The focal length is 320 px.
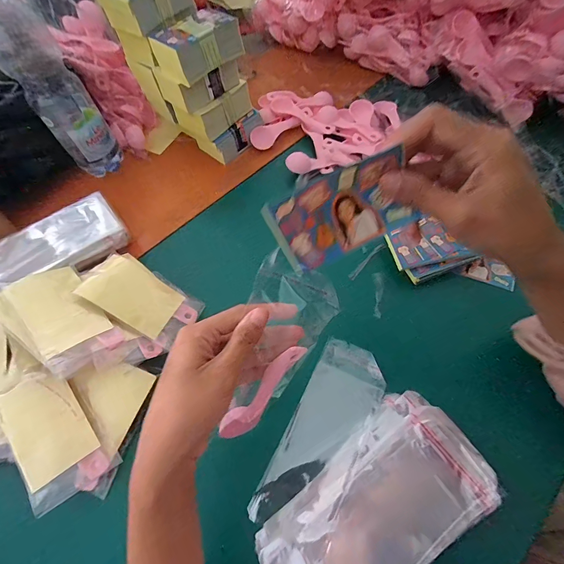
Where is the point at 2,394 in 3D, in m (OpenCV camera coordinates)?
(-0.264, 0.106, 0.305)

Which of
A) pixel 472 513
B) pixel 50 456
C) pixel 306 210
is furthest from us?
pixel 50 456

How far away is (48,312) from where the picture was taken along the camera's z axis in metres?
0.306

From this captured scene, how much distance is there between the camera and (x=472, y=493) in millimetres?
264

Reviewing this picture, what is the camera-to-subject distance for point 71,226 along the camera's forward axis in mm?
408

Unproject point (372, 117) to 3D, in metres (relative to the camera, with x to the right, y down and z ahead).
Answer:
(0.141, -0.257, 0.506)

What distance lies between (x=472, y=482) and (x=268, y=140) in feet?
1.583

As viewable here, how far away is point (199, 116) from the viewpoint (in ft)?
1.416

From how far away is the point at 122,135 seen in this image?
0.491 meters

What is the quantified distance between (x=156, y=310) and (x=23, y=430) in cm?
15.3

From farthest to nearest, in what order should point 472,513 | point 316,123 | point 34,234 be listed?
1. point 316,123
2. point 34,234
3. point 472,513

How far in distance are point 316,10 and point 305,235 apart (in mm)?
552

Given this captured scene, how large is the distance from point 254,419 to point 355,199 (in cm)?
19.4

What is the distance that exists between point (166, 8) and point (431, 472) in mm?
575

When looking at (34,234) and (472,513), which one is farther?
(34,234)

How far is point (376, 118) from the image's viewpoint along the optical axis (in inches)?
19.89

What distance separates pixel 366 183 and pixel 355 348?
7.58 inches

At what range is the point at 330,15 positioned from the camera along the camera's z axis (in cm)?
56.5

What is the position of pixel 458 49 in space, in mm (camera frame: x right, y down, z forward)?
(264, -347, 483)

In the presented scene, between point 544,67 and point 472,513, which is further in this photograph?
point 544,67

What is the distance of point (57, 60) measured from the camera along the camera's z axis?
36.5 centimetres

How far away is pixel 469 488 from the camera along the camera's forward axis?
26.6 cm

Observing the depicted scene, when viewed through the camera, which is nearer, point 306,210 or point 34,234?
point 306,210
